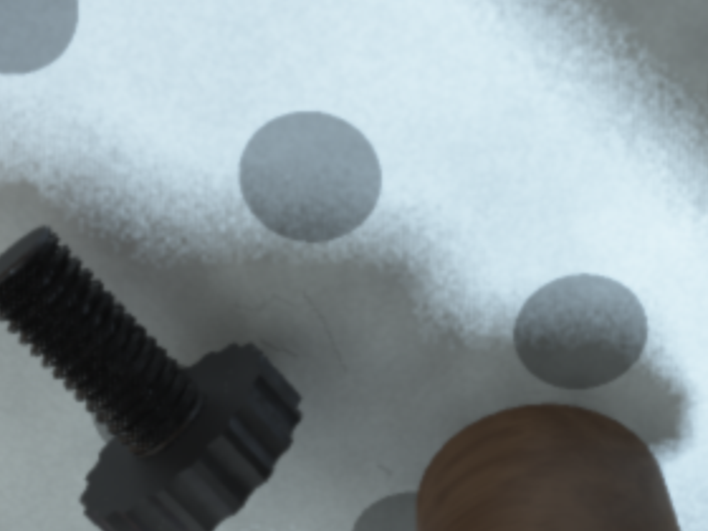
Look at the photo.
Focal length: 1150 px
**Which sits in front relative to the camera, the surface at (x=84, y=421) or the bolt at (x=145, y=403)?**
the bolt at (x=145, y=403)

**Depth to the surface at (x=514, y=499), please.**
11.8cm

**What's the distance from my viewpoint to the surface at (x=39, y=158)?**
12.2cm

